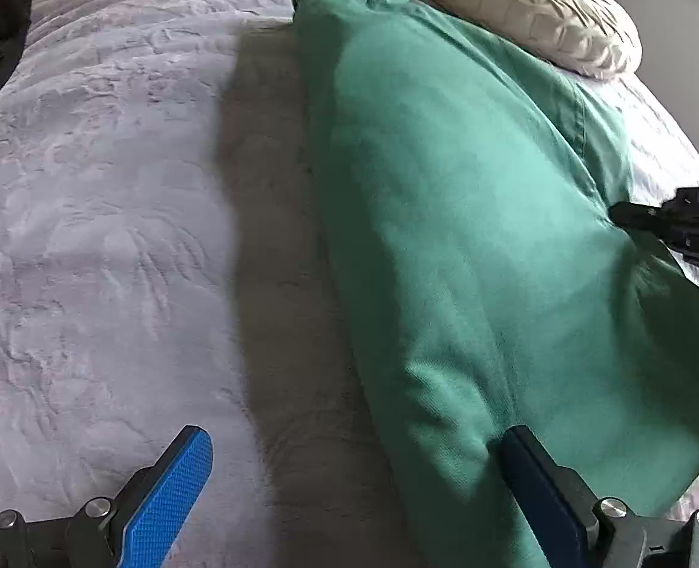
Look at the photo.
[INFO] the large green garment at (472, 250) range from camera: 5 inches
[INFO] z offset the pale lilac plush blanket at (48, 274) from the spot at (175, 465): 2 inches
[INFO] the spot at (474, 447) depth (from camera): 4 inches
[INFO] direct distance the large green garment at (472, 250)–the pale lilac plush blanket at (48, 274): 8 inches
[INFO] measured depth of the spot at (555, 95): 8 inches
